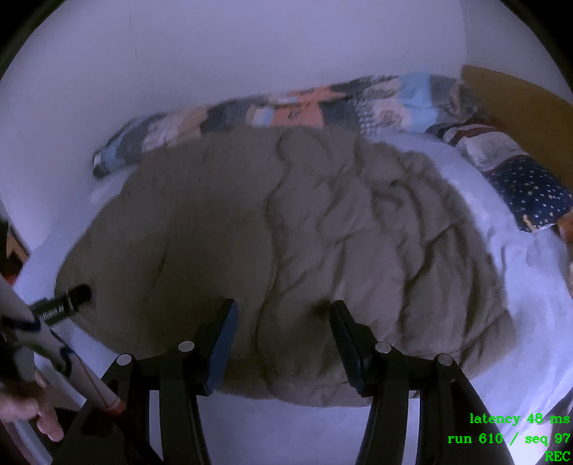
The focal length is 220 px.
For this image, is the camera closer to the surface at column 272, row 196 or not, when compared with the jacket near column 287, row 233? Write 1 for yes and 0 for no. 0
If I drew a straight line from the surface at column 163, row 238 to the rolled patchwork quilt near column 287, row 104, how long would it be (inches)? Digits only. 28.2
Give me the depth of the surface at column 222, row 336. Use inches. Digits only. 3.4
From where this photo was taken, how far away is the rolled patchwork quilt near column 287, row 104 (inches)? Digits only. 26.5
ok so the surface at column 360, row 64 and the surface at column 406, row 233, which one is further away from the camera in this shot surface at column 360, row 64
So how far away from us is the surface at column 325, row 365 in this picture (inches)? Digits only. 4.6
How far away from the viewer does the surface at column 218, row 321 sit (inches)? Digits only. 3.6
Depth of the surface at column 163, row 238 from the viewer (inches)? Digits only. 7.0
